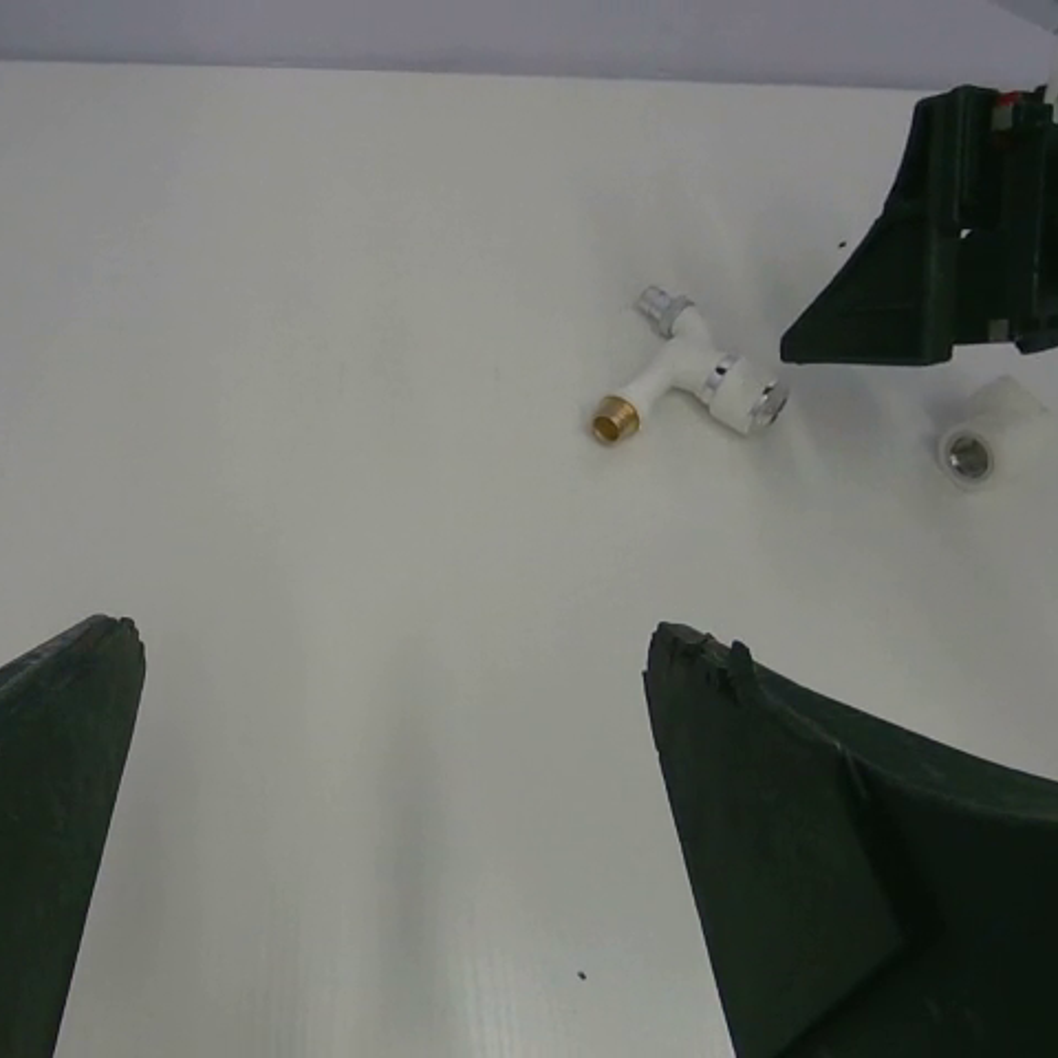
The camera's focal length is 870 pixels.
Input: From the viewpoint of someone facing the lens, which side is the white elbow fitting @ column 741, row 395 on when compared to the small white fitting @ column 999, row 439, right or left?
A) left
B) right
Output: B) right
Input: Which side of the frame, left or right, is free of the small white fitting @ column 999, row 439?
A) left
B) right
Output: A) left
